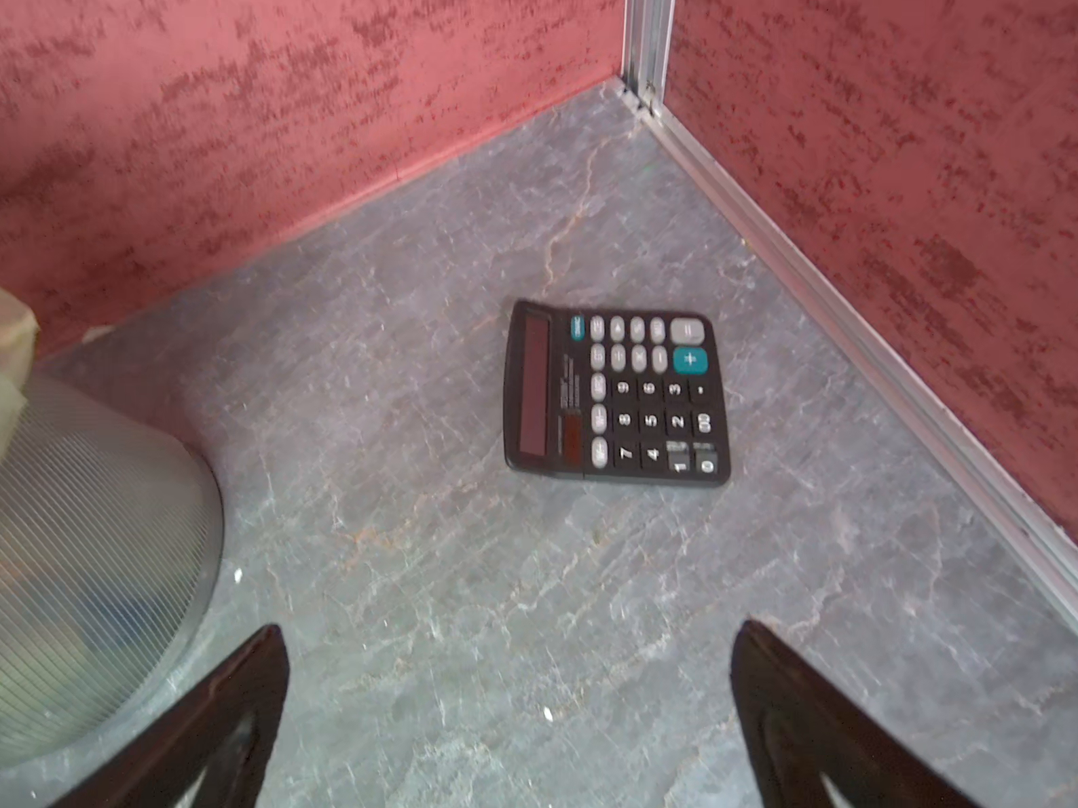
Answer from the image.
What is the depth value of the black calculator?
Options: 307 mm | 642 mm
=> 307 mm
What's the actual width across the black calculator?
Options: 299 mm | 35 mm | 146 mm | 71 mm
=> 146 mm
